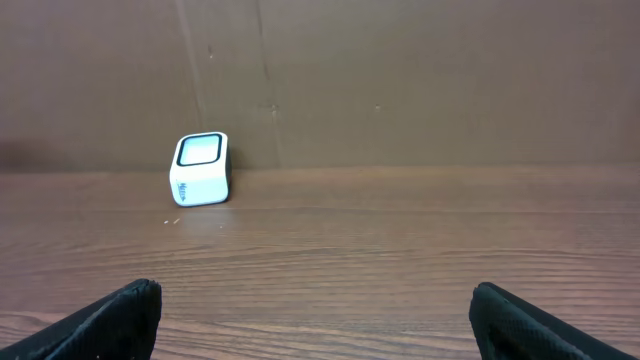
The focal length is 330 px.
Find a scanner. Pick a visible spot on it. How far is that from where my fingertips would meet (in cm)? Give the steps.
Where the fingertips would meet: at (316, 297), depth ≈ 9.5 cm
Scanner: at (201, 167), depth ≈ 51.8 cm
Forward = object depth - fingertip depth = 51.8 - 9.5 = 42.3 cm
Right of the fingertips ≈ -18.5 cm
Down from the fingertips ≈ -5.3 cm
Straight-line distance = sqrt(forward^2 + right^2 + down^2) = sqrt(42.3^2 + (-18.5)^2 + (-5.3)^2) = 46.5 cm
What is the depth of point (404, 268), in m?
0.366
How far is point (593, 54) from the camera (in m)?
0.497
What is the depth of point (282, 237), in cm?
43.9
